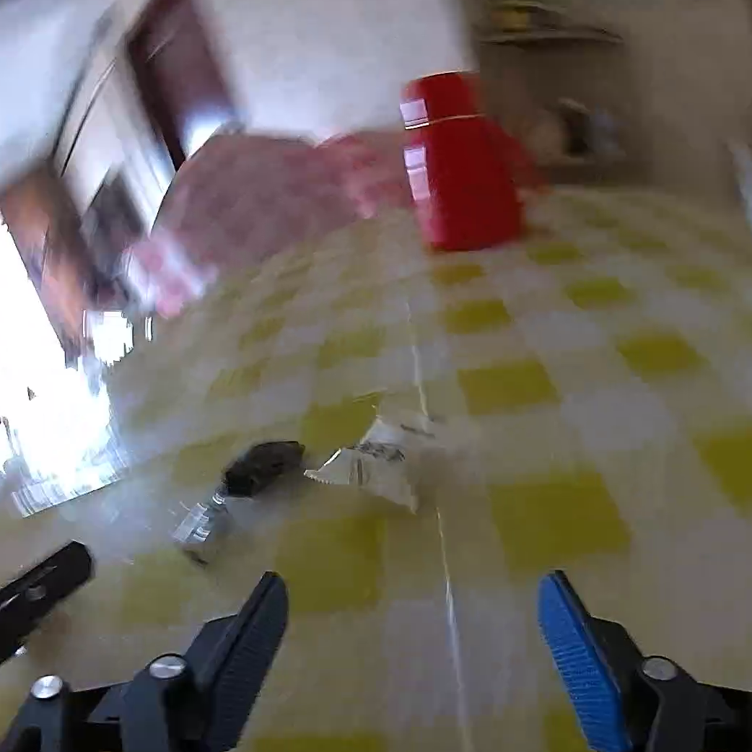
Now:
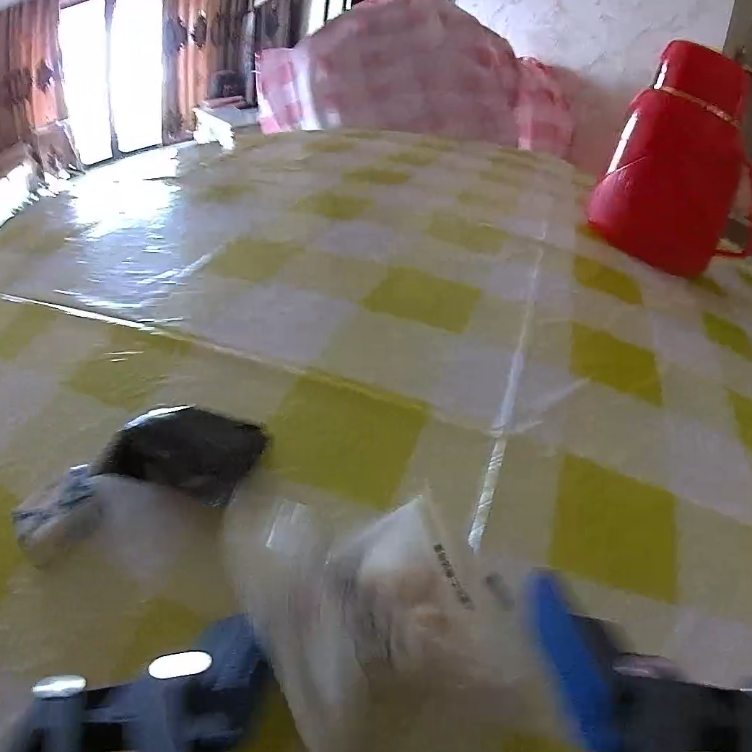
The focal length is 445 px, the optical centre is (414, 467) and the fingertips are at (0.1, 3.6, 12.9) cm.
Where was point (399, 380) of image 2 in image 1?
[358, 390]
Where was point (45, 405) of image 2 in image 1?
[159, 503]
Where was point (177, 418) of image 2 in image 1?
[252, 451]
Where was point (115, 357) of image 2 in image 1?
[192, 462]
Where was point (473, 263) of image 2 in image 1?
[370, 313]
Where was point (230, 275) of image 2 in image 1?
[233, 395]
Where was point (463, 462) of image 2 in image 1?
[408, 401]
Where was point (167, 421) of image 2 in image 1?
[248, 454]
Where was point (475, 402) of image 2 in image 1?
[403, 380]
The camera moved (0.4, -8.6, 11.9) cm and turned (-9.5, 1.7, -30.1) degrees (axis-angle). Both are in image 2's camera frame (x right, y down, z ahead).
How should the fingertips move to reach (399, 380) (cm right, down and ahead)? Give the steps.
Same point in image 1: (358, 390)
Lens distortion: small
With the camera's turn undone = (358, 390) rotated by (9.5, -1.7, 30.1) degrees = (410, 292)
Disparity in y = 292 − 380 = -88 px
Pixels from centre = 292 − 467 = -175 px
Depth = (focal length × move down − pixels from centre × move ahead) ÷ disparity = (445 × (-8.6) − (-175) × 11.9) ÷ (-88) = (-3827 − (-2082.5)) ÷ (-88) = -1744.5 ÷ (-88) = 19.8 cm
Right of the camera = (x − centre x) × depth ÷ focal length = (399 − 414) × 19.8 ÷ 445 = -0.7 cm
Down from the camera = (y − centre y) × depth ÷ focal length = (380 − 467) × 19.8 ÷ 445 = -3.9 cm
From the fingertips = (right, down, depth) − fingertips = (-0.7, -3.9, 19.8) − (0.1, 3.6, 12.9) = (-0.8, -7.5, 6.9) cm
Between the fingers? no
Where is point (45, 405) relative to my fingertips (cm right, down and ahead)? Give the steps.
Same point in image 1: (159, 503)
Lens distortion: too large to triangulate
Estimated depth ≈ 15.4 cm
Right of the camera ≈ -17.4 cm
Down from the camera ≈ -2.9 cm
From the fingertips = (right, down, depth) − fingertips = (-17.4, -2.9, 15.4) − (0.1, 3.6, 12.9) = (-17.5, -6.5, 2.5) cm
Between the fingers? no
